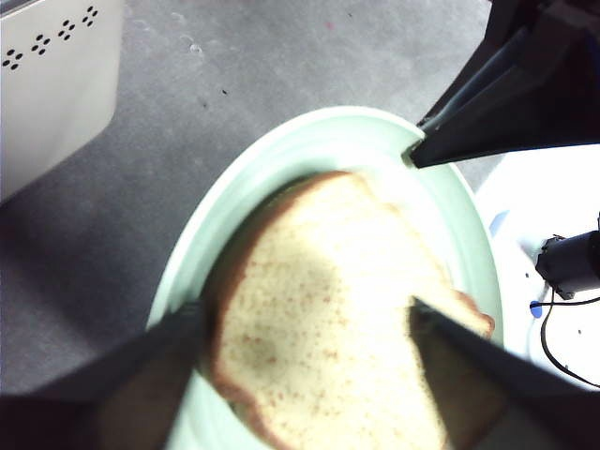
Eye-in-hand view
lateral and vertical fingertip move to the plate at (x=282, y=149):
left 0.3 in, up 1.8 in
fingers to the plate at (x=282, y=149) forward along the approach axis:
1.1 in
the bread at (x=329, y=309) forward offset from the fingertips along the gripper's axis:
0.3 in
the bread at (x=329, y=309) left/right from fingers:
right 0.3 in
